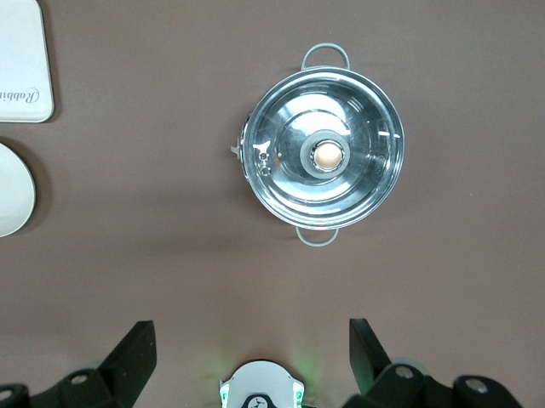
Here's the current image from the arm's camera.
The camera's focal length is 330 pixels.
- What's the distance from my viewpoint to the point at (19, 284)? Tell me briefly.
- 69.8 cm.
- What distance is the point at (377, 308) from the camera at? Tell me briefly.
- About 69.8 cm from the camera.
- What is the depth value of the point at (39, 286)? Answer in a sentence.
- Its depth is about 69.8 cm.
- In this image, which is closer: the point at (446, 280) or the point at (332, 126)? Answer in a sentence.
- It's the point at (332, 126).
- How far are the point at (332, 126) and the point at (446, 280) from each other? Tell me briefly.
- Best guess: 41.2 cm.
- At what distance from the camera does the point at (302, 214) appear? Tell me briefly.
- Estimated at 52.7 cm.
